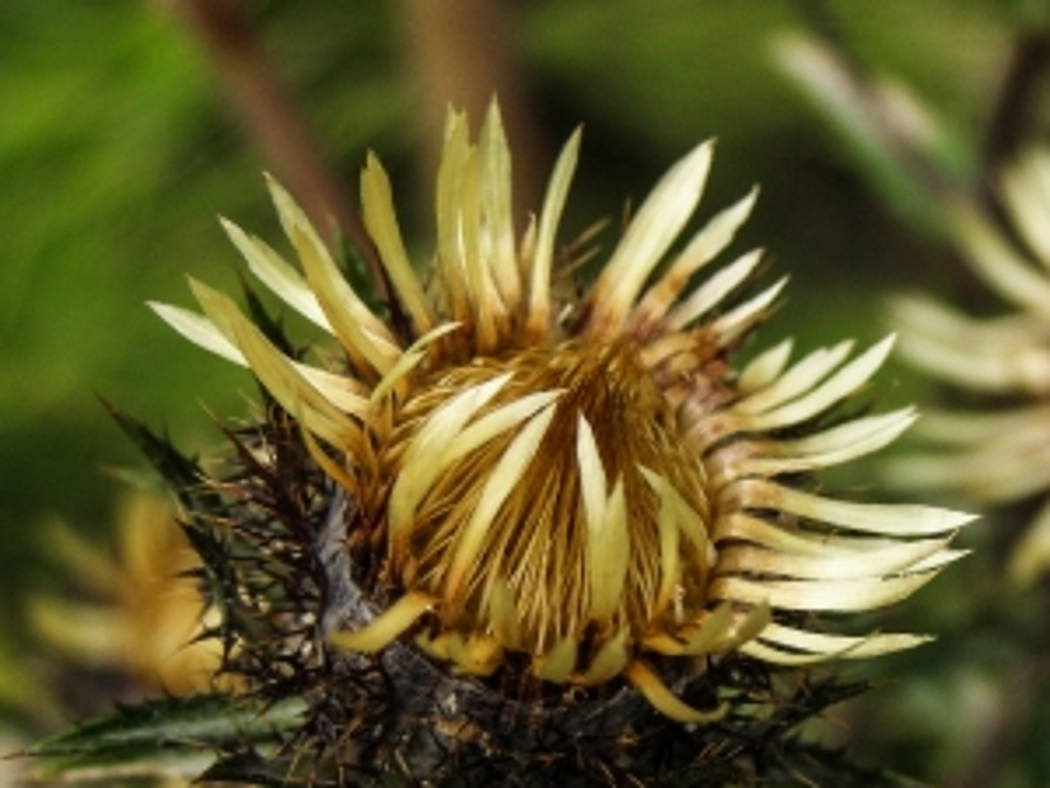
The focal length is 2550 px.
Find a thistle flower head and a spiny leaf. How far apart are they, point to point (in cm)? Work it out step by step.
Thistle flower head: at (530, 544), depth: about 9.3 cm
Spiny leaf: at (176, 726), depth: about 9.6 cm
Difference across the image: about 1.5 cm
Depth difference = 9.6 - 9.3 = 0.3 cm
Total distance = sqrt(difference across the image^2 + depth difference^2) = sqrt(1.5^2 + 0.3^2) = 1.5 cm
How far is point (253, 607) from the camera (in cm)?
9.5
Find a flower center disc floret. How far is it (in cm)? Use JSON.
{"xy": [554, 513], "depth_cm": 9.3}
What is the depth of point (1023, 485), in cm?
13.8
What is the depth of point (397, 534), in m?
0.091
